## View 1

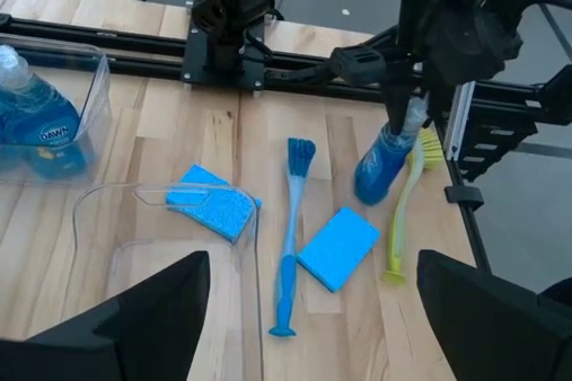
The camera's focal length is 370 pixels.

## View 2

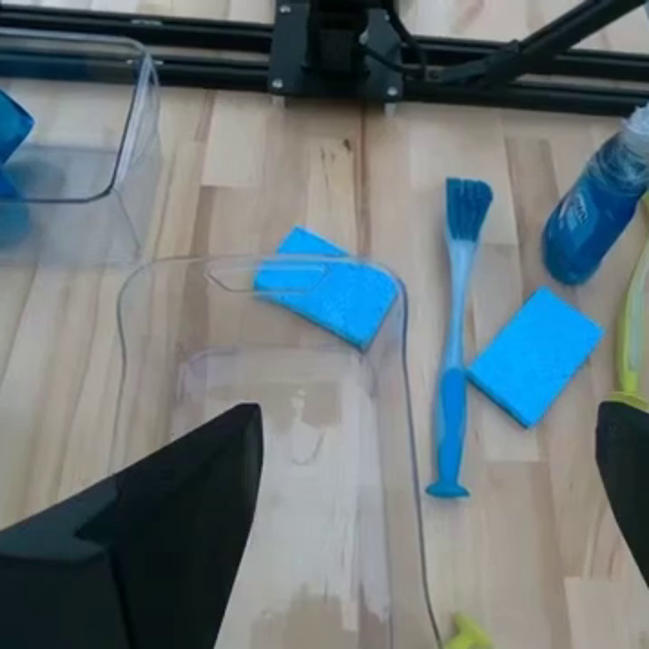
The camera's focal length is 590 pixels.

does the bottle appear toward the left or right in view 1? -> Right.
